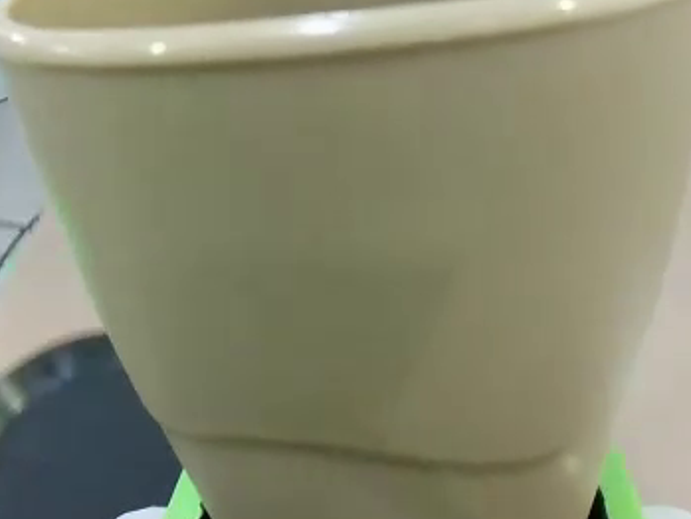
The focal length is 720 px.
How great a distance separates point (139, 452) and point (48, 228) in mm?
245

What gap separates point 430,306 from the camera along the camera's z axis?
6.1cm

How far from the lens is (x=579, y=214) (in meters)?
0.059

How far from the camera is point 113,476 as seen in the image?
276 millimetres

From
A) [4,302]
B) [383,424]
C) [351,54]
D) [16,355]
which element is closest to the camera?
[351,54]

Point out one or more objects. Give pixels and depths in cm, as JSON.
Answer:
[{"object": "brown cup", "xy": [371, 254], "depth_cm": 5.8}]

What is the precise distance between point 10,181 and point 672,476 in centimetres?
295.9

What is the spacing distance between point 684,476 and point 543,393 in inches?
7.59

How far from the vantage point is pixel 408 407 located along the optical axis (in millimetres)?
69

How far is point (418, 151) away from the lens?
0.171ft

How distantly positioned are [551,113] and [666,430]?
0.757ft

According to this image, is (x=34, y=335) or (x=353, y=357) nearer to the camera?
(x=353, y=357)

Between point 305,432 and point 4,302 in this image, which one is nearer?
point 305,432

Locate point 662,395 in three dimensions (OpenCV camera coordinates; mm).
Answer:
(123, 53, 257)

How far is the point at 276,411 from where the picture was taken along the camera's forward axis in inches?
2.84

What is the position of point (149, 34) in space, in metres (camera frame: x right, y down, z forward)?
(-0.015, -0.016, 0.050)

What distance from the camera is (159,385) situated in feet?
0.255

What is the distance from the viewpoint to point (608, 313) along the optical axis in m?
0.070
